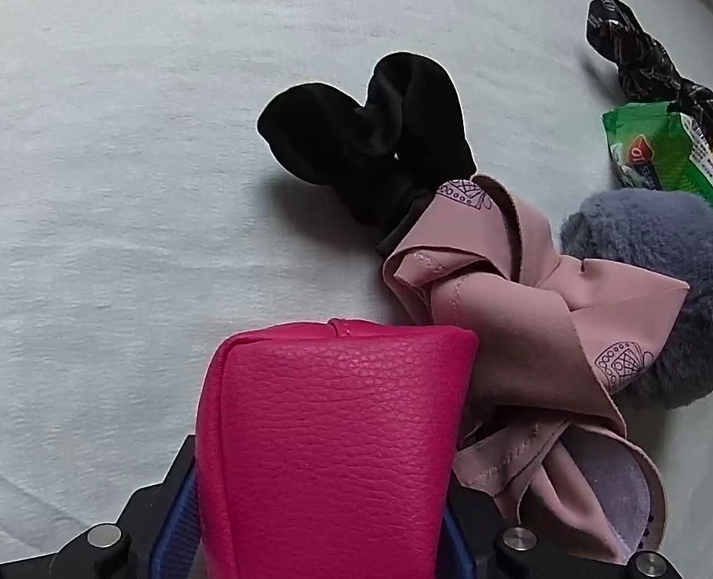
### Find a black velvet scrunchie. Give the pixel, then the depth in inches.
<374, 132>, 5 in

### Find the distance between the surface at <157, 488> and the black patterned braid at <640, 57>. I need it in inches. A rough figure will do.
Roughly 12 in

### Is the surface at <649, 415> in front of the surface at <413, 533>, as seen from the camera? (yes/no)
No

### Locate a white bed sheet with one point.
<10, 171>

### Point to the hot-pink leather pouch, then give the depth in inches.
<335, 512>, 3 in

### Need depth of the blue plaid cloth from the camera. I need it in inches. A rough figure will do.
I can't spot any blue plaid cloth.

